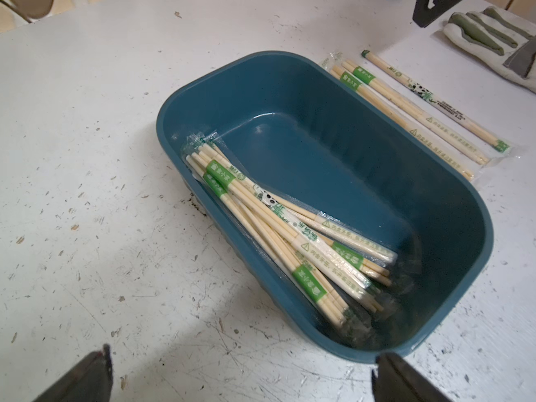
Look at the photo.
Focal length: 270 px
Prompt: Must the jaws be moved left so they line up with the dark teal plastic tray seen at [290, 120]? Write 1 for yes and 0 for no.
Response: 0

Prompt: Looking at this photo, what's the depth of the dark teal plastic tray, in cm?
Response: 30.7

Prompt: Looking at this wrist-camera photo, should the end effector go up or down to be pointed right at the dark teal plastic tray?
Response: up

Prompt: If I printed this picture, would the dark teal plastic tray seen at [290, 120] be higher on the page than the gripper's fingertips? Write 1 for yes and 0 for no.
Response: 1

